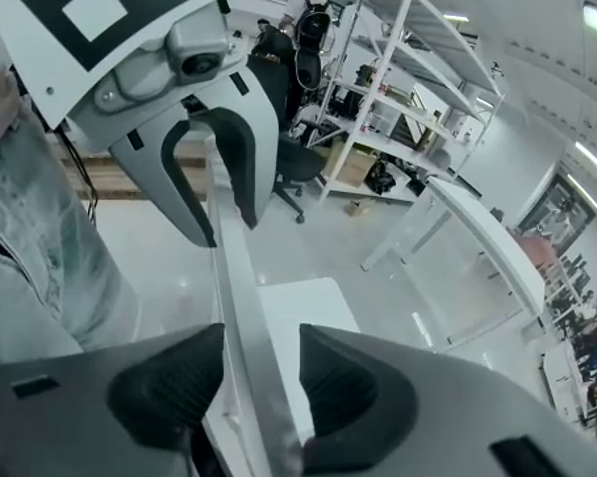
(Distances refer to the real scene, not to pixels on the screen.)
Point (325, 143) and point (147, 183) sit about 83.2 in from each other.
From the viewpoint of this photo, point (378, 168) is 80.3 in away.
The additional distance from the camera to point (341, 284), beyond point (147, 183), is 48.8 in.
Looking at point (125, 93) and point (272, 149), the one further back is point (272, 149).
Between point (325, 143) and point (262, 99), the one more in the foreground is point (262, 99).
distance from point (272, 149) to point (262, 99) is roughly 1.3 in
